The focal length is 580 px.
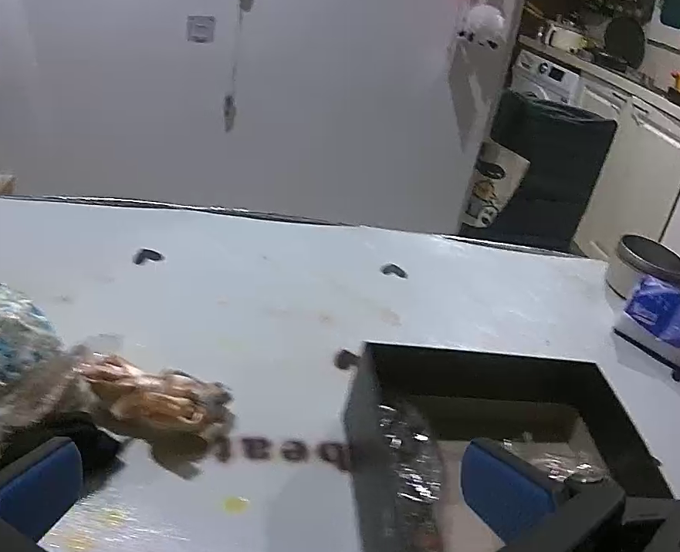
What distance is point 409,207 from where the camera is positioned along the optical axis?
137.3cm

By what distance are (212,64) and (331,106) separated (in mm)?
269

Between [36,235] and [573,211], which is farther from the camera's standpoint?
[573,211]

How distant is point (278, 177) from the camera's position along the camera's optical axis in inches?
50.25

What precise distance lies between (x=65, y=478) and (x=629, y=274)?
0.715 m

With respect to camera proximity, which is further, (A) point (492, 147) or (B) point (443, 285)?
(A) point (492, 147)

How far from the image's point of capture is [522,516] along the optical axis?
0.355ft

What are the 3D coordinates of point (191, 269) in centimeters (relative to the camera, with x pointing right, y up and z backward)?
(-14.3, 0.7, -54.3)

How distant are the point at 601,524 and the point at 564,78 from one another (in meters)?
3.006

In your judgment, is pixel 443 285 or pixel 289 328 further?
pixel 443 285

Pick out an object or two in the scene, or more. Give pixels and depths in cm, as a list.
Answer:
- orange-pink bag [157, 390]: 35.0 cm
- blue-and-white bag [2, 344]: 34.8 cm
- pale table [241, 286]: 53.6 cm
- black open box [489, 371]: 41.1 cm

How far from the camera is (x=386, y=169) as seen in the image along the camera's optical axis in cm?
131.0

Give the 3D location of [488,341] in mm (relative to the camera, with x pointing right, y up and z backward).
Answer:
(146, -62, -546)

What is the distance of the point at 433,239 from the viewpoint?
71.1 centimetres

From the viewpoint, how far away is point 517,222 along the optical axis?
4.895ft

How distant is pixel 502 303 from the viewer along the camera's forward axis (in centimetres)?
61.4

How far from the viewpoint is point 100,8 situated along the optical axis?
3.318 feet

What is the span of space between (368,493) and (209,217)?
408mm
